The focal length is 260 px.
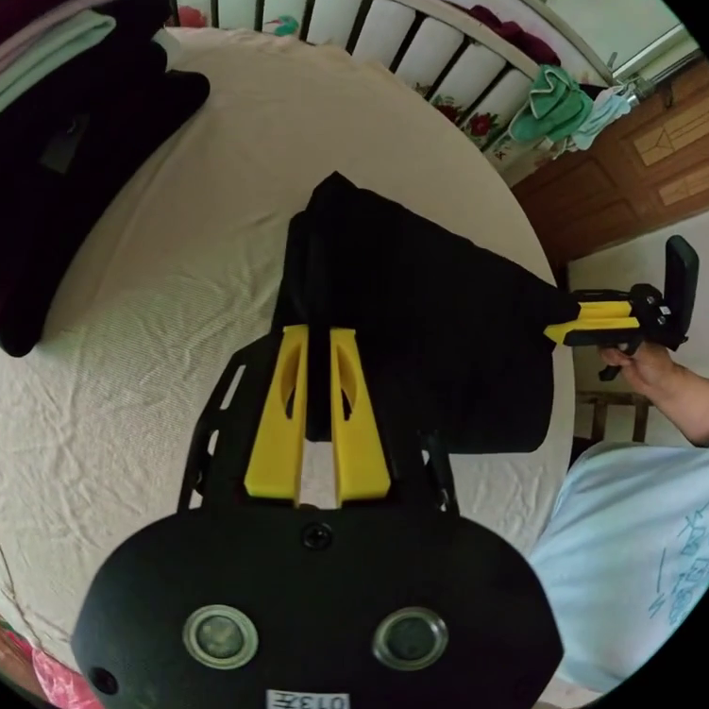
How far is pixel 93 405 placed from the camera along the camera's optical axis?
15.9cm

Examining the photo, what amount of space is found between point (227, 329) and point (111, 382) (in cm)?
12.0

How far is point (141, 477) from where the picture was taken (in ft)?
0.564

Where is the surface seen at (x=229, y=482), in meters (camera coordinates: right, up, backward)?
(-0.031, -0.034, -0.060)

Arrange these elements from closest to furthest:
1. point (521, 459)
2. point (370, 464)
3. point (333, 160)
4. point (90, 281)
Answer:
point (370, 464) → point (90, 281) → point (333, 160) → point (521, 459)

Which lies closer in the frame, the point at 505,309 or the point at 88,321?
the point at 88,321

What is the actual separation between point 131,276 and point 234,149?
0.161 metres

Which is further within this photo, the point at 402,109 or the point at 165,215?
the point at 402,109

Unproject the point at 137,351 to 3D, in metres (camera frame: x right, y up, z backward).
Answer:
(-0.181, -0.001, -0.174)

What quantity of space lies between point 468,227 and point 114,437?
431mm

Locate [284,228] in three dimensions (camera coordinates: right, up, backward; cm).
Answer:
(-6.0, 11.1, -21.3)

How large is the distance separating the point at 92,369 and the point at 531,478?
53.2 centimetres

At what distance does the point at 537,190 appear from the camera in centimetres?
88.5

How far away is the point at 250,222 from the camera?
0.203 metres

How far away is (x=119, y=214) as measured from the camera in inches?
6.43

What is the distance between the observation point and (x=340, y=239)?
0.216m

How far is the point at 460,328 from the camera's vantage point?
10.42 inches

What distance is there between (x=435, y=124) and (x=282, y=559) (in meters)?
0.448

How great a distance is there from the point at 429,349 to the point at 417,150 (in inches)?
9.52

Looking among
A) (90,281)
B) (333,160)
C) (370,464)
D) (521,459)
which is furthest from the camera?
(521,459)

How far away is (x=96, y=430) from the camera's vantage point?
0.159m

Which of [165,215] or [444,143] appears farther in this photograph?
[444,143]

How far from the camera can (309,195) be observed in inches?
8.64
